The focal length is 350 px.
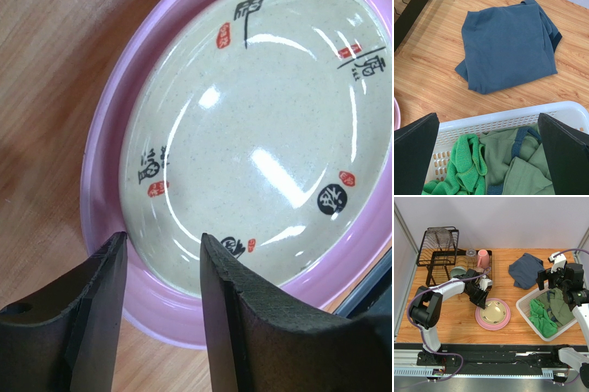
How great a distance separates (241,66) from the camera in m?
0.153

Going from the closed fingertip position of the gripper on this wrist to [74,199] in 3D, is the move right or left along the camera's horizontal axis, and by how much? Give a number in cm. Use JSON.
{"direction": "left", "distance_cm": 3.9}

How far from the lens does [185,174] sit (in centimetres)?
16.2

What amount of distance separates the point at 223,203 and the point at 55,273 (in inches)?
3.48

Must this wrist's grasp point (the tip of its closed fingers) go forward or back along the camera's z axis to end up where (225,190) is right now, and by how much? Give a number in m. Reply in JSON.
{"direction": "forward", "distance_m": 0.029}

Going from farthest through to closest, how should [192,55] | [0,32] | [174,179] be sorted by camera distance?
[174,179], [192,55], [0,32]

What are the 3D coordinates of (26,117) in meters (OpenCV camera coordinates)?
(-0.064, -0.030, 0.129)

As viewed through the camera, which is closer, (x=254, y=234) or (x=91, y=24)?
(x=91, y=24)

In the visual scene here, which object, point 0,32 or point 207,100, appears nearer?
point 0,32

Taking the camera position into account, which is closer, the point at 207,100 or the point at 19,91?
the point at 19,91

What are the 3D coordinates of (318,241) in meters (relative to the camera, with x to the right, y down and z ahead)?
(0.071, 0.027, 0.214)

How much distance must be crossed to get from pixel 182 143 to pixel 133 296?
0.238ft

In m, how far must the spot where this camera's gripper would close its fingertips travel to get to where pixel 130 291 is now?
0.029

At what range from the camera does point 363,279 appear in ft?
1.006

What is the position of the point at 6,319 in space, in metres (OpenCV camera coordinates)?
(-0.036, 0.023, 0.063)

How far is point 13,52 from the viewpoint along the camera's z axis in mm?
119

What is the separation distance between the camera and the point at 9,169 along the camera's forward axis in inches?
5.23

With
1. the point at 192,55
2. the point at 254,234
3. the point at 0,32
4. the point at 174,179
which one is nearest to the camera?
the point at 0,32

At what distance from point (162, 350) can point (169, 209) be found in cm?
10.6

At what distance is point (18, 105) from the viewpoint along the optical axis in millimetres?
126

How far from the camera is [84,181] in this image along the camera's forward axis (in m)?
0.119

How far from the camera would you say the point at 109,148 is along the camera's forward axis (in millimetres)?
124

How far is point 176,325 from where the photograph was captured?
0.180 meters

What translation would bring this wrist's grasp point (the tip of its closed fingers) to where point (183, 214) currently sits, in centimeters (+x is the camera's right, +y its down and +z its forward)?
(0.8, -1.2, 2.2)

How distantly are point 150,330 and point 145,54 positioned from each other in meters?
0.120

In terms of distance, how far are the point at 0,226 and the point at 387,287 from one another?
0.312 m
